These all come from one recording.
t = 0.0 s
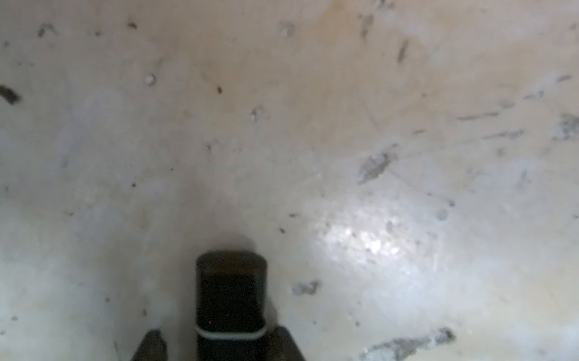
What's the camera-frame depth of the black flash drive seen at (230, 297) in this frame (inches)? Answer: 3.2
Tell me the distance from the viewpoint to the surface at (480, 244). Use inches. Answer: 3.8
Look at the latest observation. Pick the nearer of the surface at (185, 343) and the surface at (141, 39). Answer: surface at (141, 39)
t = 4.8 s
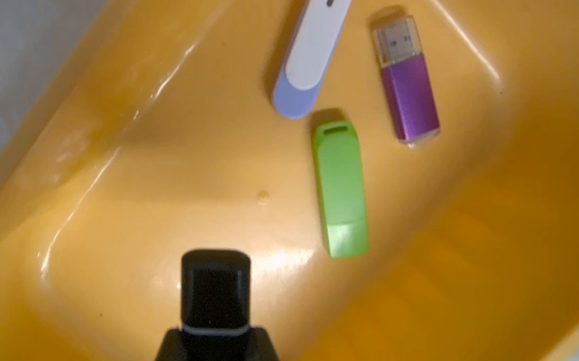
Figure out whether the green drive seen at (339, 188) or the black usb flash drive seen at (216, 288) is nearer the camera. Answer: black usb flash drive
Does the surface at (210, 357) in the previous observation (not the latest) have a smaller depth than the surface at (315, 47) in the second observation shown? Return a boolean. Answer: true
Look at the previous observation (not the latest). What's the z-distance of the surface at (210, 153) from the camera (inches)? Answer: 3.1
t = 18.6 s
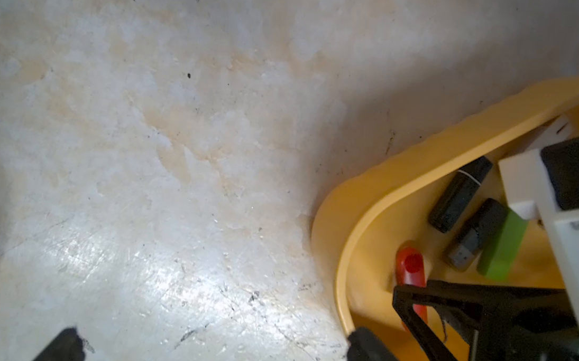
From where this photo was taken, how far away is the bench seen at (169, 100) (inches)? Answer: 8.2
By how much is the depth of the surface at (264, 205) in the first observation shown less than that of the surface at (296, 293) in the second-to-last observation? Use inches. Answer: 3.8
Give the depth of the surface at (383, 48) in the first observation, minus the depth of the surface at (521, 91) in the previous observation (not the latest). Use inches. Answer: -3.3
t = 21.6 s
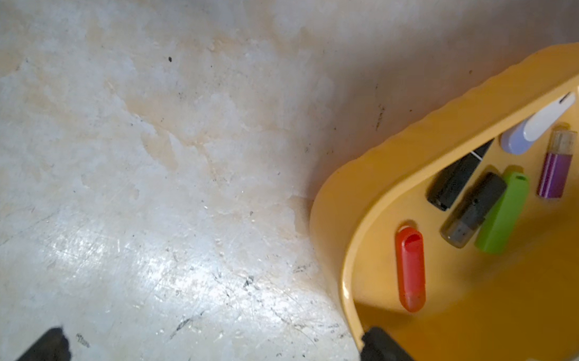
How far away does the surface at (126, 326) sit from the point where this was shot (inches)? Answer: 9.1
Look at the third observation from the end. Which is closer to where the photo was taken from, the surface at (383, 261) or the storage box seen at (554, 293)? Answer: storage box seen at (554, 293)
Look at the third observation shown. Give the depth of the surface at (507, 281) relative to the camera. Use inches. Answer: 12.4
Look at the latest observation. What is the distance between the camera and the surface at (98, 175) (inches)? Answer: 7.9
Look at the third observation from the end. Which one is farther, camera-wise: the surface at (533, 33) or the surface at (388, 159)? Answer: surface at (388, 159)
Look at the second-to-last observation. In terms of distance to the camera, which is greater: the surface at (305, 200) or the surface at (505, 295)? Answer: surface at (305, 200)
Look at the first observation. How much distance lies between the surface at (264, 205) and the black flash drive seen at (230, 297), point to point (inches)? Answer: 0.8
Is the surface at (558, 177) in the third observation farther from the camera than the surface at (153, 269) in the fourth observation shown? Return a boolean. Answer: false
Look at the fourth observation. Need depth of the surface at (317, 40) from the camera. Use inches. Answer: 8.9
